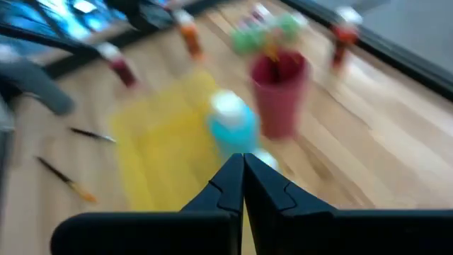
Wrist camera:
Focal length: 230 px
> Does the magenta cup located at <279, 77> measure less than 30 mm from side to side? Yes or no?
no
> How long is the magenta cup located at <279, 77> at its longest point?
127 mm
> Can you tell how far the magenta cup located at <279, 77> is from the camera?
329 mm
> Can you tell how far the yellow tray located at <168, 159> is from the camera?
389 mm
